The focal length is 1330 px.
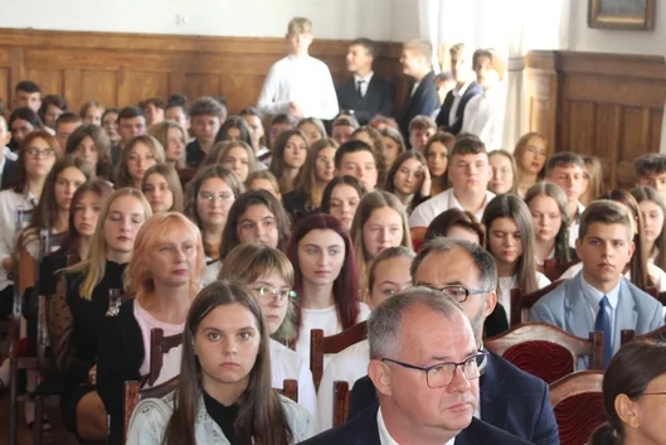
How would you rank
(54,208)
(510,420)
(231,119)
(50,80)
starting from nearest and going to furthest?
(510,420) → (54,208) → (231,119) → (50,80)

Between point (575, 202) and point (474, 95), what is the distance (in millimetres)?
3662

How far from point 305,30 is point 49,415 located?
823cm

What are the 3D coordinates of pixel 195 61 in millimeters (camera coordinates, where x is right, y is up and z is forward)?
(-1432, 1684, 13994)

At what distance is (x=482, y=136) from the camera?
10.7m

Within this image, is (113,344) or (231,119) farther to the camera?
(231,119)

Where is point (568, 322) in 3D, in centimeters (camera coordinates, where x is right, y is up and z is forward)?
(90, -38, 509)

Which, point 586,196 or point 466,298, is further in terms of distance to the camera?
point 586,196

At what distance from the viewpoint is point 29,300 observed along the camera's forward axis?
609 centimetres

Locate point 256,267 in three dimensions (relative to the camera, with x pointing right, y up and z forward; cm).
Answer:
(-25, -15, 432)

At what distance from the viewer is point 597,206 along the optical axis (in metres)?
5.26

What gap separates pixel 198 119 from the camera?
10.1m

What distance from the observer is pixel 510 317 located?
5517 mm

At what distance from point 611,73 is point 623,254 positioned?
4.79 m

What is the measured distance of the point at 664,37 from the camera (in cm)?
897

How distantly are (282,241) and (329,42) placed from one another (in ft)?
28.8

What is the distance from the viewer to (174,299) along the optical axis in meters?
4.82

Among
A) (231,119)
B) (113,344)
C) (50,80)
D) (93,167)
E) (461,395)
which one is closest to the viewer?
(461,395)

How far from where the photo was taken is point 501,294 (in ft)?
18.4

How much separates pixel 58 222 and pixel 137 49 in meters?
7.38

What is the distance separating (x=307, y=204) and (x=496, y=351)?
3.55 m

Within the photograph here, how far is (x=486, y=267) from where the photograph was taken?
3780mm

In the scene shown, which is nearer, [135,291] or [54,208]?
[135,291]
